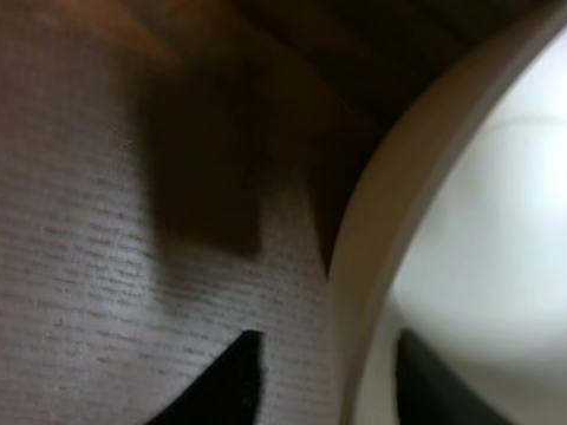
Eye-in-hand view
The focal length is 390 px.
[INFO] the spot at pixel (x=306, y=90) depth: 0.108 m.
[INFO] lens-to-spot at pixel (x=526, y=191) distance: 0.126 m.
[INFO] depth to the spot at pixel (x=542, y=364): 0.142 m.
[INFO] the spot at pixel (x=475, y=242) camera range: 0.129 m.
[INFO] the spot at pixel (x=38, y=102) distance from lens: 0.099 m.
